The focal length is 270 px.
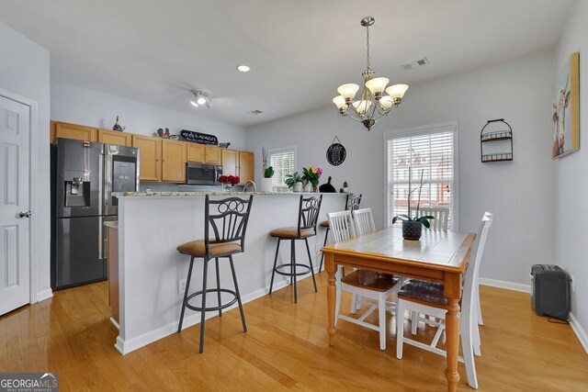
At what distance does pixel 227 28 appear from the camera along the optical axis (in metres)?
2.58

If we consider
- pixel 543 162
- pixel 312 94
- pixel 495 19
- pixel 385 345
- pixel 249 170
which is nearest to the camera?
pixel 385 345

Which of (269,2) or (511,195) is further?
(511,195)

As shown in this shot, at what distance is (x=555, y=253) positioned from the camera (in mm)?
2936

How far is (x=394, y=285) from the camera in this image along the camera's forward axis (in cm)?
208

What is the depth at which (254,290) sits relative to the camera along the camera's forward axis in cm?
295

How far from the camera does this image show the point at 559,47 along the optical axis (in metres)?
2.73

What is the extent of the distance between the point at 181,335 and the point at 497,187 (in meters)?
3.74

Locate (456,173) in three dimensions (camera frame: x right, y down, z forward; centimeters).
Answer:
(211, -29, 355)

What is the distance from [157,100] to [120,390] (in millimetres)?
4216

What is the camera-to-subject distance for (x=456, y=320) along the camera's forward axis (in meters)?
1.53

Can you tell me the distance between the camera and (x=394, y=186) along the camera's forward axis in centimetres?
411

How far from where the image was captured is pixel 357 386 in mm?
1618

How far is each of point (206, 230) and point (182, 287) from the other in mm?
716

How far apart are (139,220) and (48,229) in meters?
1.87

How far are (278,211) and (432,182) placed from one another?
86.2 inches

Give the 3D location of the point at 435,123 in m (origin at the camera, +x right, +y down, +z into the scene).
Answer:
(1.93, -0.99, 3.70)

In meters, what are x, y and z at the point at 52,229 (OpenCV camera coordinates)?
(-2.89, 0.41, 3.26)

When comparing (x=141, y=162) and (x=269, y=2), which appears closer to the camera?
(x=269, y=2)

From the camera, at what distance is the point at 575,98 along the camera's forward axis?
2.16m

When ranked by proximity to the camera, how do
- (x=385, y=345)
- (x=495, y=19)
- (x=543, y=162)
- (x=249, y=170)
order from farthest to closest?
(x=249, y=170), (x=543, y=162), (x=495, y=19), (x=385, y=345)

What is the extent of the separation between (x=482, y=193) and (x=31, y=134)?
16.8 feet

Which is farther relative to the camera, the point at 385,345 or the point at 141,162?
the point at 141,162
